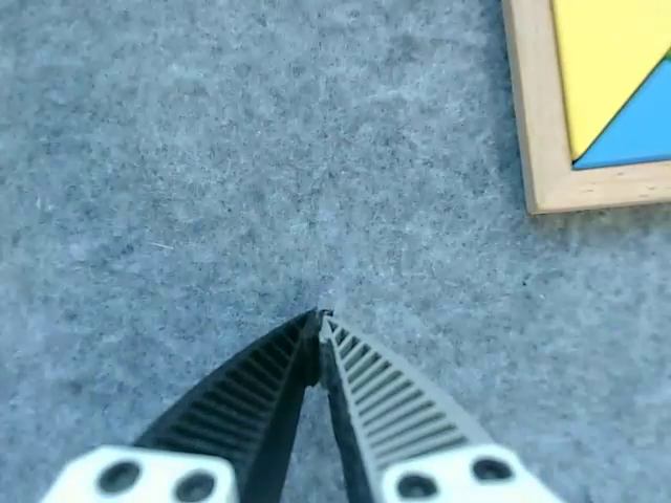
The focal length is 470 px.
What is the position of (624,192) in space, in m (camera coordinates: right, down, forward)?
(0.077, -0.015, 0.127)

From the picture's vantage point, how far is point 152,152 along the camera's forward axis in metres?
0.148

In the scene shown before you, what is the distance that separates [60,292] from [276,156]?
0.080 m

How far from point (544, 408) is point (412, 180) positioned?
0.075m

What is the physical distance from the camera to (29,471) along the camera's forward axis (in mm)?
148

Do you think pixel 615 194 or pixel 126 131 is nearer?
pixel 615 194

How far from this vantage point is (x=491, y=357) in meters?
0.137

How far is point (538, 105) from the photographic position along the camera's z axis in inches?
5.12

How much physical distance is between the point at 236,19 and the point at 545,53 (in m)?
0.092

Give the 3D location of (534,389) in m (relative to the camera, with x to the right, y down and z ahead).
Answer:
(0.056, 0.040, 0.136)

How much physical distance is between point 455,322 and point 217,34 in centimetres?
11.4

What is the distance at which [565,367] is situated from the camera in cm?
13.5

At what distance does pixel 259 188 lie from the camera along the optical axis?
0.475ft

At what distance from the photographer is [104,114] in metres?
0.150

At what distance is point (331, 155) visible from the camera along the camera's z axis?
143 mm

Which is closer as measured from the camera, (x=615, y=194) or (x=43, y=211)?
(x=615, y=194)

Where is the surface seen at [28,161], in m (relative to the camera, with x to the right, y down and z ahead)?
(-0.099, -0.028, 0.152)

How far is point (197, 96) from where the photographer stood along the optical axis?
0.485ft
